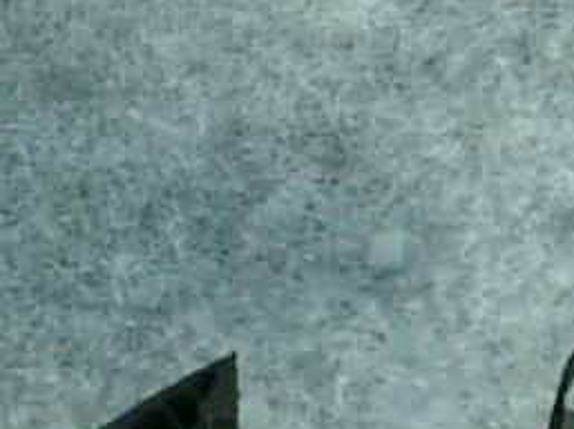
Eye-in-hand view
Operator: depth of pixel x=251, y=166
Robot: Around 158 millimetres.
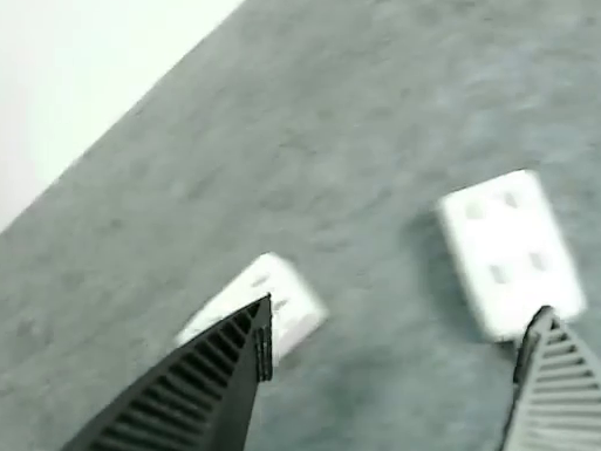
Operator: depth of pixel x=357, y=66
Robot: Around 224 millimetres.
